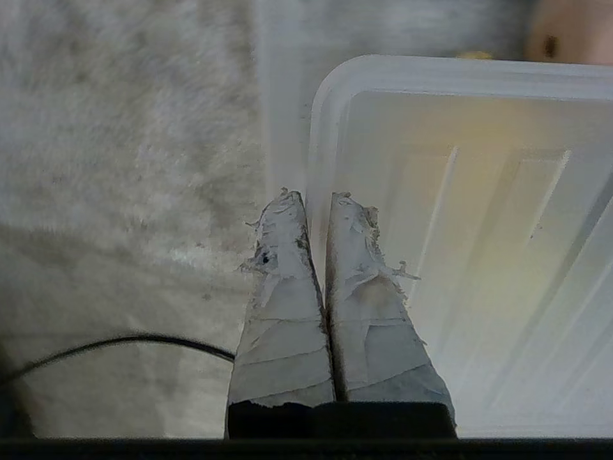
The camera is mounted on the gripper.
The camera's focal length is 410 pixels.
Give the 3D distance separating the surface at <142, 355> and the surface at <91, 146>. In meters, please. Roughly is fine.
Around 0.23m, point to point.
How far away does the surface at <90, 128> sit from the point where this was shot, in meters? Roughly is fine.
Looks like 0.24m.
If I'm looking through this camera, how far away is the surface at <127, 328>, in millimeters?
Its depth is about 371mm.
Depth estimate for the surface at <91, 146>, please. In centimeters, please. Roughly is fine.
I'd say 25cm.
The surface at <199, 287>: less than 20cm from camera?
No.
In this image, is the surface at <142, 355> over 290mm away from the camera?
Yes.
